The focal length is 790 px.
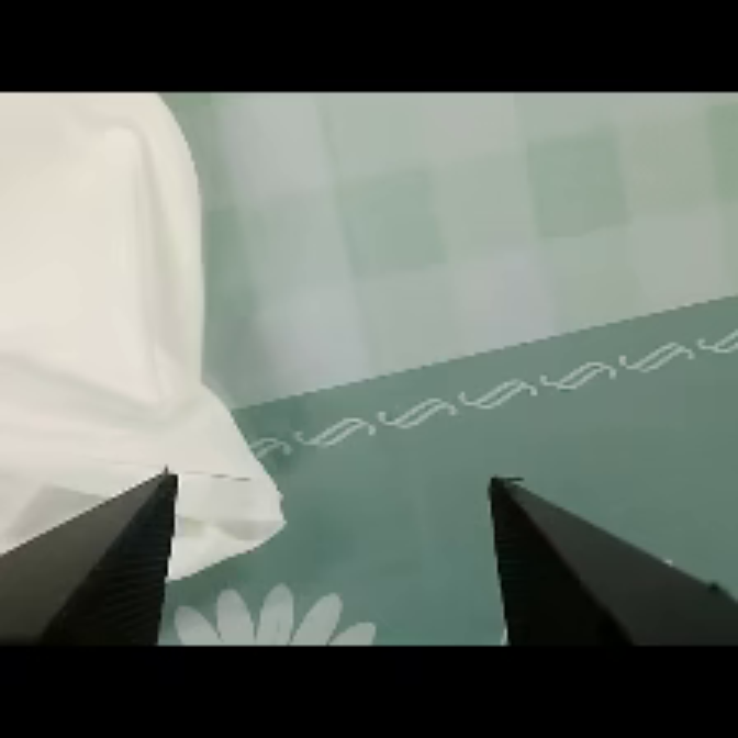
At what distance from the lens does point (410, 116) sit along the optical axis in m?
0.302

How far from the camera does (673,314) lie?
32.4cm

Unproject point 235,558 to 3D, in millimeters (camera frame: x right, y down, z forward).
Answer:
(-43, 70, 315)

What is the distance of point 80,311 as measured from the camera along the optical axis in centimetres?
29.7

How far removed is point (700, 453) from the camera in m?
0.333

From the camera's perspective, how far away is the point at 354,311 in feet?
1.013

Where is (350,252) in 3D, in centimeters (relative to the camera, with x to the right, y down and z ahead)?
(0.3, -5.0, 30.6)

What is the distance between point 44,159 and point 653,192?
235 mm

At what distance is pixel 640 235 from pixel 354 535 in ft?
0.548

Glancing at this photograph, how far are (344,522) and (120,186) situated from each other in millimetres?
155

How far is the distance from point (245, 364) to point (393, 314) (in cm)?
6.1

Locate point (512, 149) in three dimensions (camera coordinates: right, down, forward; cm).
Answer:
(6.6, -9.0, 30.8)

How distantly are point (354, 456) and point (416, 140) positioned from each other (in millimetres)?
125

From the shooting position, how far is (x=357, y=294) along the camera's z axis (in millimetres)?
308

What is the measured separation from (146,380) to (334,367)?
0.072 m

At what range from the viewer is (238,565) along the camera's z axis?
31.5cm

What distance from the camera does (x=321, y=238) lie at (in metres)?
0.304

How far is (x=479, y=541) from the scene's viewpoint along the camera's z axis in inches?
12.81
